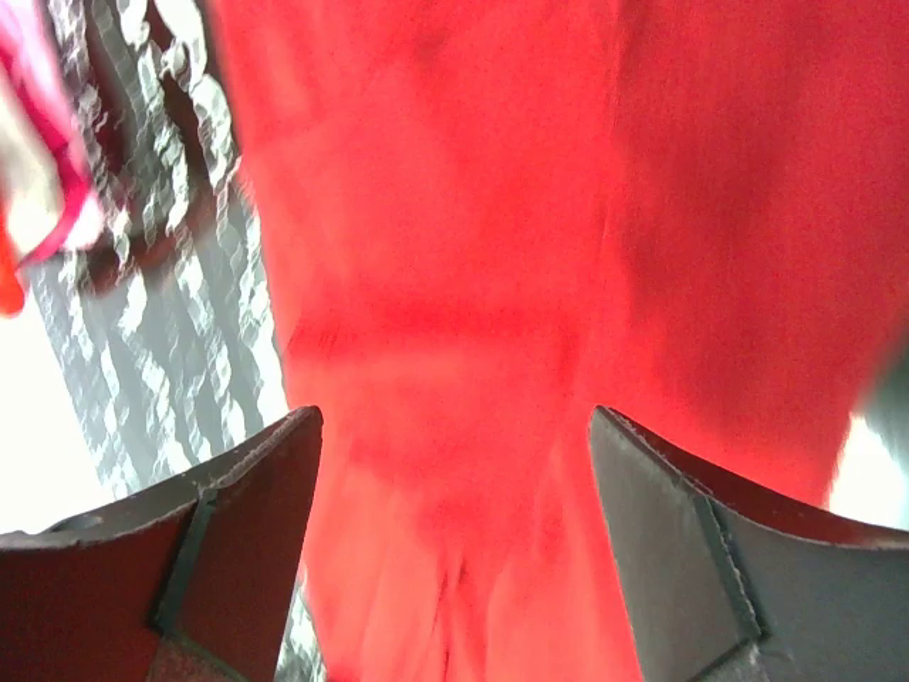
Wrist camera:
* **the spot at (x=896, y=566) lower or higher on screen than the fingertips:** lower
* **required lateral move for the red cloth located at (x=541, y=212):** right
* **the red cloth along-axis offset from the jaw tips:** 6.3 centimetres
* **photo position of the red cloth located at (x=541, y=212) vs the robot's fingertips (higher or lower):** higher
